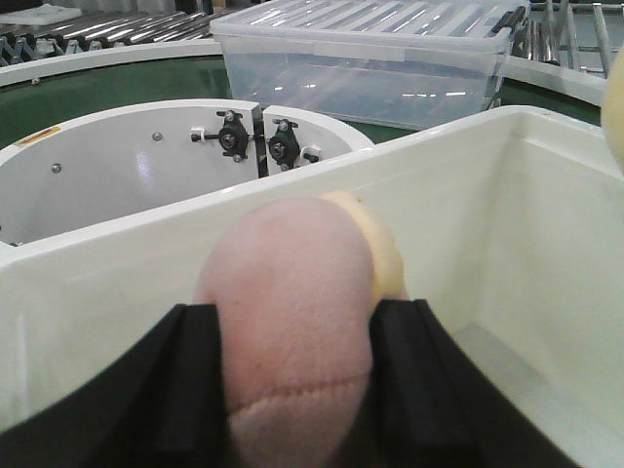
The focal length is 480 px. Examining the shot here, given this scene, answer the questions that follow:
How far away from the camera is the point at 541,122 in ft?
1.205

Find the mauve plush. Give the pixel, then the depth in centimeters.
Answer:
(292, 293), 9.9 centimeters

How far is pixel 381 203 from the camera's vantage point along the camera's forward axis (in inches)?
13.73

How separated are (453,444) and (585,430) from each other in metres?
0.391

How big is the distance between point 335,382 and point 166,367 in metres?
0.032

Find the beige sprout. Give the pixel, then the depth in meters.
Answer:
(379, 244), 0.119 meters

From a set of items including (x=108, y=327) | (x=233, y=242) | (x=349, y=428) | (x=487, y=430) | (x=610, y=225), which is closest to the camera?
(x=487, y=430)

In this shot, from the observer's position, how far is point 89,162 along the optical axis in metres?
0.963

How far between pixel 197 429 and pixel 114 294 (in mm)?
223

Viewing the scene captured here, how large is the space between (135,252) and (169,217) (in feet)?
0.088

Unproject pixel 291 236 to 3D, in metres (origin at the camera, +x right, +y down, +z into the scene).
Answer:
(-0.002, 0.005, 0.109)

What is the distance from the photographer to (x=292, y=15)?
3.517ft

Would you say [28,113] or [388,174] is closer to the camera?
[388,174]

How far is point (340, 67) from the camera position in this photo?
0.923 m

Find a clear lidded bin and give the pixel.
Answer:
[361,68]

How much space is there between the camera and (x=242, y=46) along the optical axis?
39.84 inches

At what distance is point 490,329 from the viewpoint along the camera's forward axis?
455mm

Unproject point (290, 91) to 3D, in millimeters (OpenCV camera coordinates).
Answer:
(-19, -259, 1021)

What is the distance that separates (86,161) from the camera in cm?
95.7

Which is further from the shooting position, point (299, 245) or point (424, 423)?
point (299, 245)
